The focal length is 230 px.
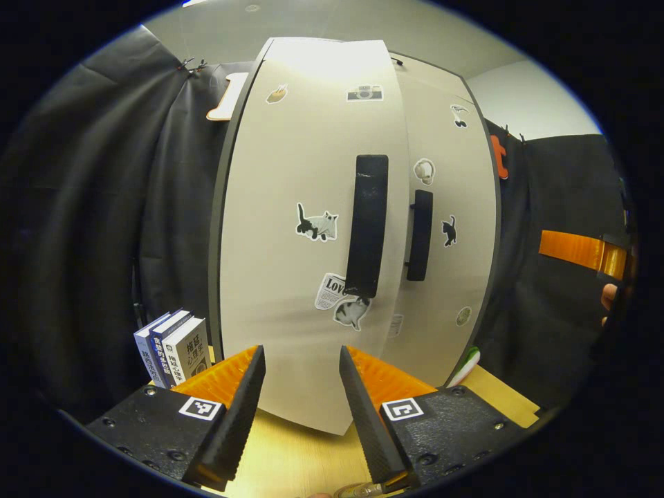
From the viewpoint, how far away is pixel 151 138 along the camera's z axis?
43.3 centimetres

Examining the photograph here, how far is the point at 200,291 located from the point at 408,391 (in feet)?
2.328

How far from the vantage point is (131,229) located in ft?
1.444

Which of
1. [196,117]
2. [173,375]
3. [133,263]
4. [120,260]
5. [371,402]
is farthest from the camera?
[196,117]

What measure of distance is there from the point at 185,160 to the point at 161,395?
759mm

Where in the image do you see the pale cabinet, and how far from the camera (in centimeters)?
[306, 173], 17.6 centimeters

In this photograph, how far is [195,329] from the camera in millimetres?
407

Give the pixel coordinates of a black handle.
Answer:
(368, 225)

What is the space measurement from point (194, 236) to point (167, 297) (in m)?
0.256

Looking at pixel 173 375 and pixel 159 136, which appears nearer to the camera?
pixel 173 375

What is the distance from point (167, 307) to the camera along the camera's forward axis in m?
0.560

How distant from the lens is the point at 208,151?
56.5 cm

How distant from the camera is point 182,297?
0.599m

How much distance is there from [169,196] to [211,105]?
15.93 inches

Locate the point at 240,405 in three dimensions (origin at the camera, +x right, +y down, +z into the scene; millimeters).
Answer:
(-33, 69, 59)

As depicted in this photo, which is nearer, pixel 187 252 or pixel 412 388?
pixel 412 388

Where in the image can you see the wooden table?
(291, 456)

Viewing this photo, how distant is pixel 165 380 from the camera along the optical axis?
0.313m

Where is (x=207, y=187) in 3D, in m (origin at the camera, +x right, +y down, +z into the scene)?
(-0.378, -0.223, 0.583)

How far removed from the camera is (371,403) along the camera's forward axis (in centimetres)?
7.0
